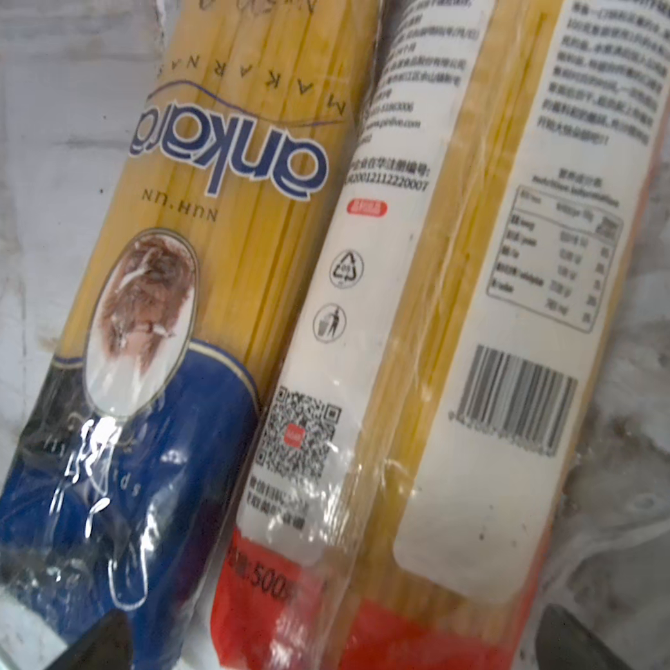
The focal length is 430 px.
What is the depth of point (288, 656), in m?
0.111
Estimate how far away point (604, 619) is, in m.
0.126
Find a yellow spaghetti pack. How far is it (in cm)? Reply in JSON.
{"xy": [402, 484], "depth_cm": 11.3}
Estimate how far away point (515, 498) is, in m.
0.110
